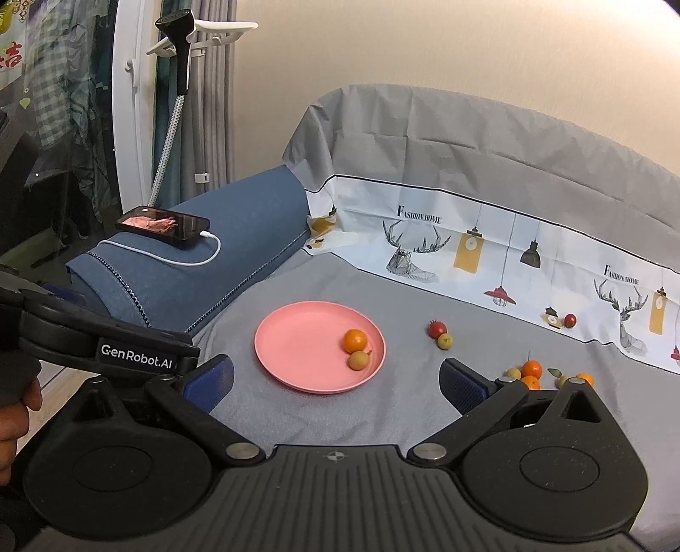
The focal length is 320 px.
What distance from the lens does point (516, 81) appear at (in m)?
0.662

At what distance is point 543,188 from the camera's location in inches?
25.68

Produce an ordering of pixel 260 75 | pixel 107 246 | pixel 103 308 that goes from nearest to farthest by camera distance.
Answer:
1. pixel 103 308
2. pixel 107 246
3. pixel 260 75

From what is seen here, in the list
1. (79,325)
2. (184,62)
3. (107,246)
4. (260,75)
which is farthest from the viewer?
(260,75)

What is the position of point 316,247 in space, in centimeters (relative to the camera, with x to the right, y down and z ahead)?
(-5.2, -9.2, 77.6)

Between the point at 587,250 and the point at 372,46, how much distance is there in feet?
2.809

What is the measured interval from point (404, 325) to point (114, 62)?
1271mm

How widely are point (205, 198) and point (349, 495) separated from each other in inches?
25.19

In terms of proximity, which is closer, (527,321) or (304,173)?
(527,321)

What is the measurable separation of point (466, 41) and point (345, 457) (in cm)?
102.6

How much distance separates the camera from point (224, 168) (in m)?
1.099

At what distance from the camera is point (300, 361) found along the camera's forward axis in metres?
0.462

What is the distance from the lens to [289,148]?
33.41 inches

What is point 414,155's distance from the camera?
73.7 cm

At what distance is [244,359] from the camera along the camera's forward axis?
44.7 centimetres

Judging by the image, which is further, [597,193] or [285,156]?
[285,156]

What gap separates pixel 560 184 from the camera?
24.99 inches

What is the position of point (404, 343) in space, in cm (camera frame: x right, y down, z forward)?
(11.2, 9.9, 52.6)

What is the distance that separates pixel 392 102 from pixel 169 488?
867 millimetres

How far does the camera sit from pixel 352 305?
0.601m

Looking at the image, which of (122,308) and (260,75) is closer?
(122,308)

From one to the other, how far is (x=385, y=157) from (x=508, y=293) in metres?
0.452

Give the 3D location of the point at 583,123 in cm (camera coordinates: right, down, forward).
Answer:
(70.5, -46.3, 61.9)
